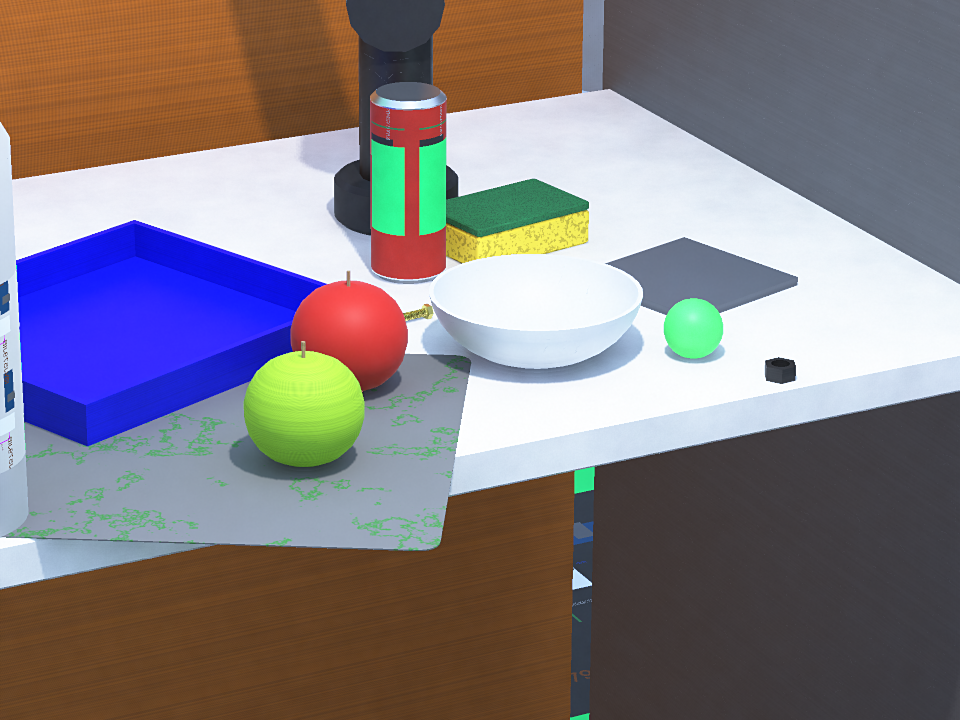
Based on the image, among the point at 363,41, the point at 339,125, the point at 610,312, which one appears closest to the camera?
the point at 610,312

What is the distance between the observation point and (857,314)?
89.91 inches

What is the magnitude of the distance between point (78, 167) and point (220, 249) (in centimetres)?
37.2

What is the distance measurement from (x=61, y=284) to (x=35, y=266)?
0.028 m

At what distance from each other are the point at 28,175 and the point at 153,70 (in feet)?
0.427

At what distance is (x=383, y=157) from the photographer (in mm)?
2299

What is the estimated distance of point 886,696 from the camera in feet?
8.273

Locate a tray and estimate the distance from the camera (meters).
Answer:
(144,327), 2.243 meters

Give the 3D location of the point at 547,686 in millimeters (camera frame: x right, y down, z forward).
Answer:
(62, 299, 3046)

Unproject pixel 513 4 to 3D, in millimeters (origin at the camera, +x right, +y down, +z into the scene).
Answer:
(28, -297, 2781)

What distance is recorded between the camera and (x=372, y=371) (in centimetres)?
211.9

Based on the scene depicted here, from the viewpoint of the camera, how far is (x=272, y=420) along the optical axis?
200.3 centimetres

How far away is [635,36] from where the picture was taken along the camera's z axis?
269.9 cm

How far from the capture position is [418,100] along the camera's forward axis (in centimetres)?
228.4

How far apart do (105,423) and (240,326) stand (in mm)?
198

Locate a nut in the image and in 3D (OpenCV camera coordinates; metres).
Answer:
(780, 370), at (0.196, 0.007, 2.164)

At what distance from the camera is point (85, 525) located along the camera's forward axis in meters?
1.958

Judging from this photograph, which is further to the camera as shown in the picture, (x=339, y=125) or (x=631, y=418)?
(x=339, y=125)

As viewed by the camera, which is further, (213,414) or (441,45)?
(441,45)
